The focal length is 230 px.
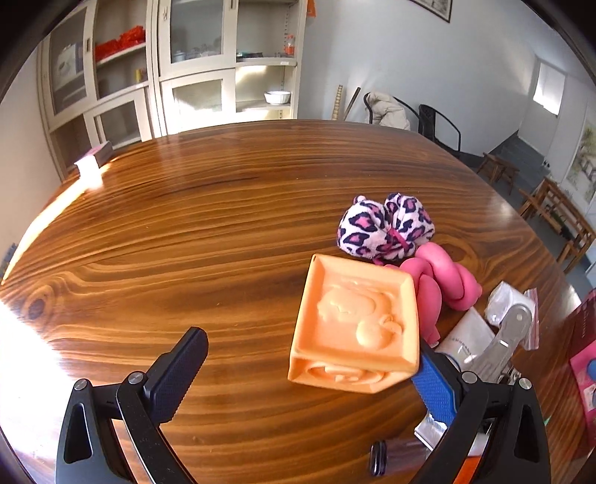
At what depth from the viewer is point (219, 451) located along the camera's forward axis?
8.8 cm

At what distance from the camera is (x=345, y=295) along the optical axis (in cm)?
10.2

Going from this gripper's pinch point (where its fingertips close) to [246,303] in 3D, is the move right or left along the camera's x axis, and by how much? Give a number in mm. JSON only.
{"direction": "left", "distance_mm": 38}

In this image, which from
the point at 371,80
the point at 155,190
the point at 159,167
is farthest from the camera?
the point at 371,80

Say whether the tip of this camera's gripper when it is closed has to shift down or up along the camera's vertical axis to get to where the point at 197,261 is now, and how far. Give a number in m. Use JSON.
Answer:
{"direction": "up", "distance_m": 0.035}

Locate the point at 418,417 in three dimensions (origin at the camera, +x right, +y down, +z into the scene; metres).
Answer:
(0.072, 0.096, 0.106)

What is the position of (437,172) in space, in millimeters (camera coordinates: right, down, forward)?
(250, -166, 348)

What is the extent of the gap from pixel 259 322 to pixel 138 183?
0.917 ft

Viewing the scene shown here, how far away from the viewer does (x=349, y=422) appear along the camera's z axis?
0.348ft

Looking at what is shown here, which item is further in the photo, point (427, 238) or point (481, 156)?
point (481, 156)

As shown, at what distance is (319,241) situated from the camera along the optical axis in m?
0.20

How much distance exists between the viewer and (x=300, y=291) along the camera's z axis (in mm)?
163

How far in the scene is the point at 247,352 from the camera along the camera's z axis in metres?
0.13

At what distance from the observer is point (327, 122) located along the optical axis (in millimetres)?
469

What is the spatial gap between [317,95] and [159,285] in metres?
1.85

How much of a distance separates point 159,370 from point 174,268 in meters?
0.12

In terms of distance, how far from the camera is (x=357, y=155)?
340 mm

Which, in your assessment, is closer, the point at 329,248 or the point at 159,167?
the point at 329,248

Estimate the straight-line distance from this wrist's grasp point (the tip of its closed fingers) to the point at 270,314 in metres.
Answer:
0.03

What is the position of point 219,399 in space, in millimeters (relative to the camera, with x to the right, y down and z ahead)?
(-47, 79, 109)

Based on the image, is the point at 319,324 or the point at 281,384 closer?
the point at 319,324

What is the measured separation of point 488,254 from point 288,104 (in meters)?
1.45

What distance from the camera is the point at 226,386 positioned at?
115mm

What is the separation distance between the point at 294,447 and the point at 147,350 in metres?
0.11

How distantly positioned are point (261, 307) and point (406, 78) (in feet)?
7.71

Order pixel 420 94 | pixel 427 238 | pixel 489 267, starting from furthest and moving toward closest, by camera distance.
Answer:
pixel 420 94 > pixel 489 267 > pixel 427 238

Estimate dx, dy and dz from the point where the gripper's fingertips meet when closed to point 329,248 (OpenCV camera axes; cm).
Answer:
(2.3, -4.7, 6.3)
